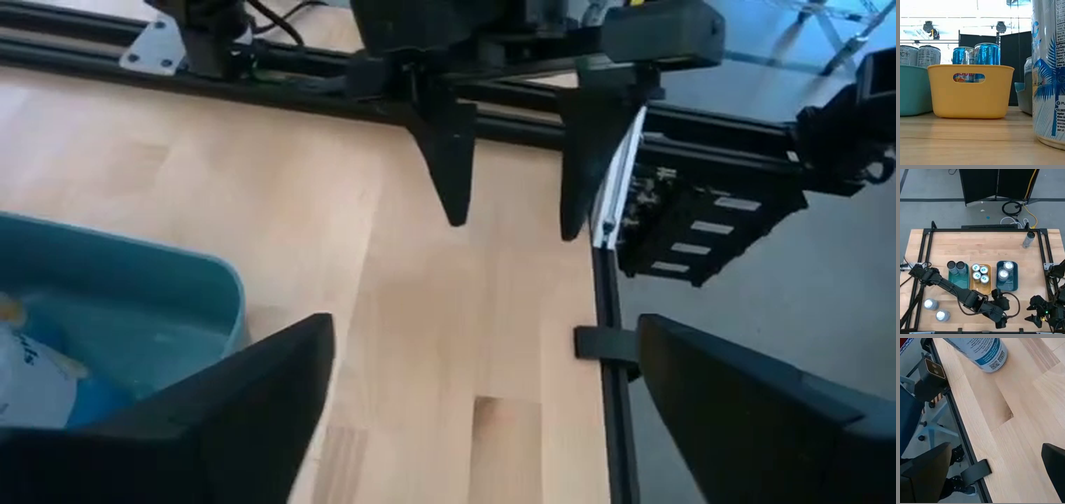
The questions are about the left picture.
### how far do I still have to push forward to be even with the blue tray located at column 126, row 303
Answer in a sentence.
Moving straight along its axis, the tool tip reaches the level of the blue tray located at column 126, row 303 after 18.1 centimeters.

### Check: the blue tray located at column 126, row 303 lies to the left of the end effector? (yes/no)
Yes

